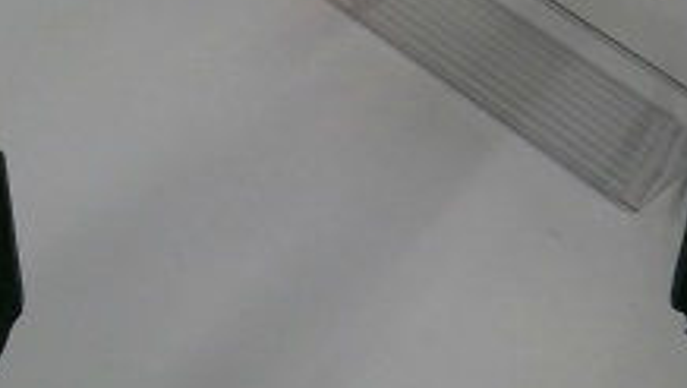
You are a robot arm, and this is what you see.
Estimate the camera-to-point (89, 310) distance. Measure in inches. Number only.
9.5

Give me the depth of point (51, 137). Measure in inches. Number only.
10.9

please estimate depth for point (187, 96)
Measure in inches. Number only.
12.3

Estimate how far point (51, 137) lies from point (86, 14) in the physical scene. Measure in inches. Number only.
3.1

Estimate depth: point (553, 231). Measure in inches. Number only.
13.1

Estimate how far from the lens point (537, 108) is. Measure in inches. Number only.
15.0

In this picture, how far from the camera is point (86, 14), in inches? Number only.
12.8

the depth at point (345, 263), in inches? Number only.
11.3

